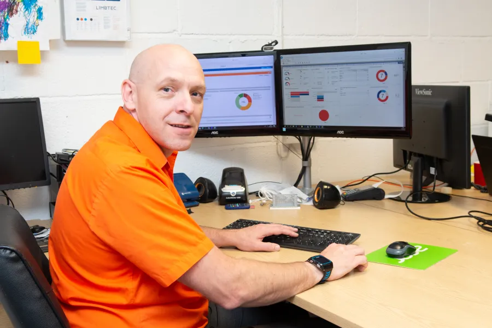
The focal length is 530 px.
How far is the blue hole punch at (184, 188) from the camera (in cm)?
217.4
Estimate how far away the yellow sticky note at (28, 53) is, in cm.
195.5
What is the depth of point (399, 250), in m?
1.455
